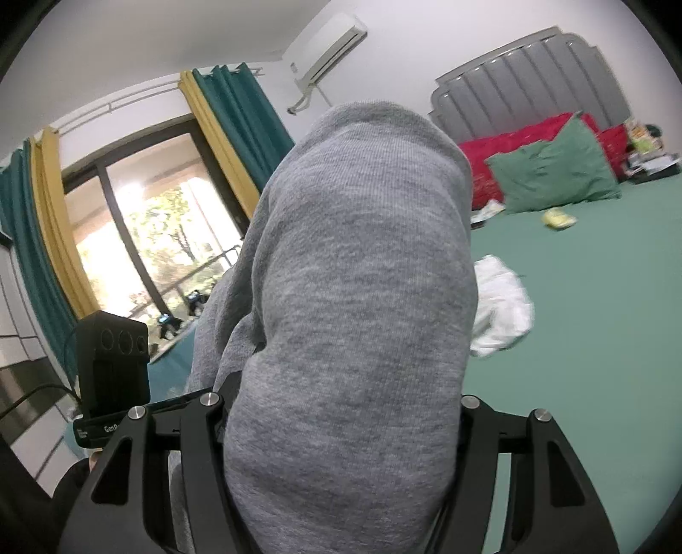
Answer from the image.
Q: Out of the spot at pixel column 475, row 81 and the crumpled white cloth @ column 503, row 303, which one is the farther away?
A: the spot at pixel column 475, row 81
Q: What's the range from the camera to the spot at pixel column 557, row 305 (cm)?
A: 36.5 cm
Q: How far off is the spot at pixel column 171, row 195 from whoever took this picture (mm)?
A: 1526 mm
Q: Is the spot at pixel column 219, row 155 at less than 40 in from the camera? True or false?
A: false
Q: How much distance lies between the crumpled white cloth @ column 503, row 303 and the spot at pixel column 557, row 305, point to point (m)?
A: 0.119 m
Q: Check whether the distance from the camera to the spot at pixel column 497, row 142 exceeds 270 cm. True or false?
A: false
